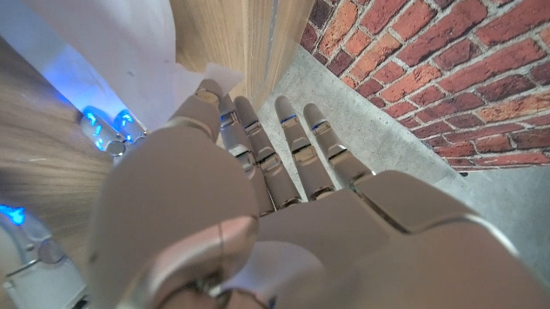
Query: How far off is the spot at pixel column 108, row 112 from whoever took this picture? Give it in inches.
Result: 5
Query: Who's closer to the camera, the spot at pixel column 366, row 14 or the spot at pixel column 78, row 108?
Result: spot at pixel column 78, row 108
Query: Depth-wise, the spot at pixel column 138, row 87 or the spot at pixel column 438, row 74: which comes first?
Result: spot at pixel column 138, row 87
